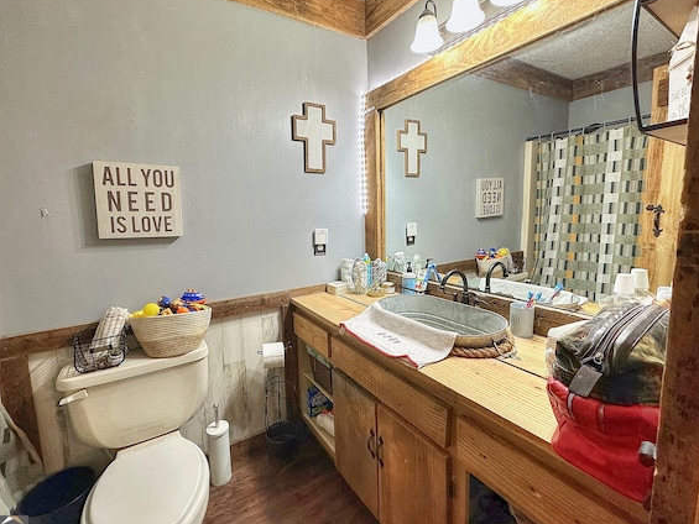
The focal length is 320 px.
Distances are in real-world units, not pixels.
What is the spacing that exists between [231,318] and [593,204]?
1572 millimetres

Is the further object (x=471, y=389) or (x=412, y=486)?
(x=412, y=486)

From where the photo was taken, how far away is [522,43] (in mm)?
1140

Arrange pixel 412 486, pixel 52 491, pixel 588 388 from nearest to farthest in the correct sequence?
pixel 588 388, pixel 412 486, pixel 52 491

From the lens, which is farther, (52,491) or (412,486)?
(52,491)

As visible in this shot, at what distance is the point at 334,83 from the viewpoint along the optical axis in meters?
1.75

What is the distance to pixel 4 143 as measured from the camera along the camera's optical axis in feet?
3.54

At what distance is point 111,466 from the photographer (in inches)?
45.6

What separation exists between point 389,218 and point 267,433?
4.44 feet

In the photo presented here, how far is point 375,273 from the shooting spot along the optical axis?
1.80 metres

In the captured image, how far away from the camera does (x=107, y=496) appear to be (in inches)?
40.6

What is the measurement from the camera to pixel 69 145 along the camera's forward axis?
1.18 meters

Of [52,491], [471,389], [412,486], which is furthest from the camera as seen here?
[52,491]

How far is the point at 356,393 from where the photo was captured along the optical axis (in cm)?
128

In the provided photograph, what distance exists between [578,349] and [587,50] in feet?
3.36

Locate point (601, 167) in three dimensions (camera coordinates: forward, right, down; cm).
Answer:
(109, 82, -31)

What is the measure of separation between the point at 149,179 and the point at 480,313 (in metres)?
1.47

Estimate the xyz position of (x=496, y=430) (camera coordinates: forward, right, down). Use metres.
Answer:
(0.81, 0.35, 0.40)

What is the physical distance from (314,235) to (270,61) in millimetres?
907

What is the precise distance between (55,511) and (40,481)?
0.60 feet

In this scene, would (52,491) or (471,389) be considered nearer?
(471,389)

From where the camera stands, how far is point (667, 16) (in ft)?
2.31

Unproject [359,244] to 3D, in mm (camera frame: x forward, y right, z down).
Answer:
(1979, 54, -114)
